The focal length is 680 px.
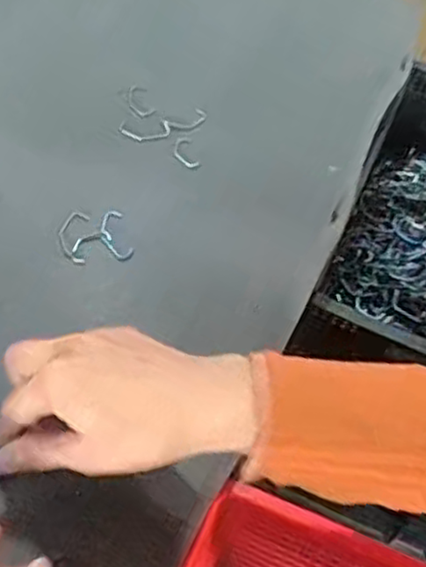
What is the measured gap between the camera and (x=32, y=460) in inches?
12.80

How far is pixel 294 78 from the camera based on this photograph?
753mm

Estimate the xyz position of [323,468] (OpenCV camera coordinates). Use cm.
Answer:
(4.8, 8.4, 31.4)

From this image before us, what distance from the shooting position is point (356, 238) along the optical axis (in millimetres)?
651

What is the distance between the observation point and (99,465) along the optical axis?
31.6 centimetres

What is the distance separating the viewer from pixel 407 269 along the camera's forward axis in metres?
0.632

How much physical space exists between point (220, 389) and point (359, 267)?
14.08 inches

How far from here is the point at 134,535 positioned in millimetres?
359

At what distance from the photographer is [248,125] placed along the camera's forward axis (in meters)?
0.809

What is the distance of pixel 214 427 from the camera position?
1.021 feet

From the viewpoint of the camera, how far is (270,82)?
76.7 cm

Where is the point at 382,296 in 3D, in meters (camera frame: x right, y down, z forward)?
(0.144, 0.013, 0.627)

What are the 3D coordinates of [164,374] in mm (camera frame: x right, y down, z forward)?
(-24, 43, 318)
